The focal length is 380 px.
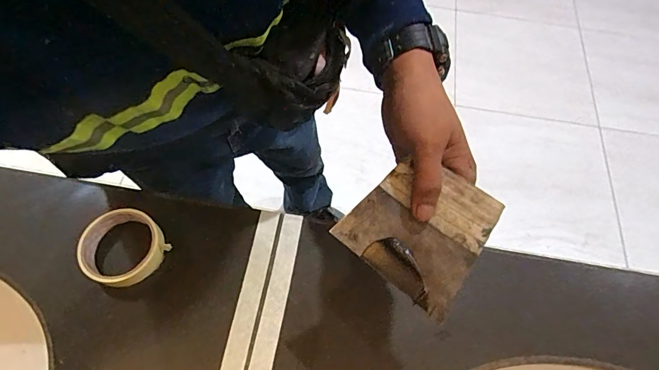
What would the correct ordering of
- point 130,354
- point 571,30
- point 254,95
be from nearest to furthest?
point 254,95 → point 130,354 → point 571,30

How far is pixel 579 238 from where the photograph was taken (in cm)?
137.8

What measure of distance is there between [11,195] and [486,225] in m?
0.57

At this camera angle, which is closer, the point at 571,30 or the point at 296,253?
the point at 296,253

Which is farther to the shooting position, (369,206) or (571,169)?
(571,169)

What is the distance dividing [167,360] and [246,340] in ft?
0.28

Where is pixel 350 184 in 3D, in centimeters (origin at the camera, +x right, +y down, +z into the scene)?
(8.5, -0.3, 153.3)

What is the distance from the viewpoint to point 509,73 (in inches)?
70.27

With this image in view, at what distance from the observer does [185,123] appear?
0.45m

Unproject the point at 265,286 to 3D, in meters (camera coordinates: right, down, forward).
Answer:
(-0.075, 0.120, 0.453)

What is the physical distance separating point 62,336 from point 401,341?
37.6 centimetres

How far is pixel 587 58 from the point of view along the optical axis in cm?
178.4

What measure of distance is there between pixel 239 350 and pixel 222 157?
14.88 inches

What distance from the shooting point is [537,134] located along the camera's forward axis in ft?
5.09

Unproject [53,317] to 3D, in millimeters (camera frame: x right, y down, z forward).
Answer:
(-310, 149, 431)

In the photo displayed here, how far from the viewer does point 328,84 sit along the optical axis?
1.314 ft

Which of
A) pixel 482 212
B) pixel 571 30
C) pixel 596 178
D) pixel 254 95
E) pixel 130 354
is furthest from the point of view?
pixel 571 30

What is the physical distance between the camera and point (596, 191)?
1.43m

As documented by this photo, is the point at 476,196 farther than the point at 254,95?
No

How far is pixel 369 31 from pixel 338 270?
0.27 m

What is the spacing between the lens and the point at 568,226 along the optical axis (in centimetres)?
139.5

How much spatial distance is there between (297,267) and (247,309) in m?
0.07

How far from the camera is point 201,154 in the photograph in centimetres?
66.2
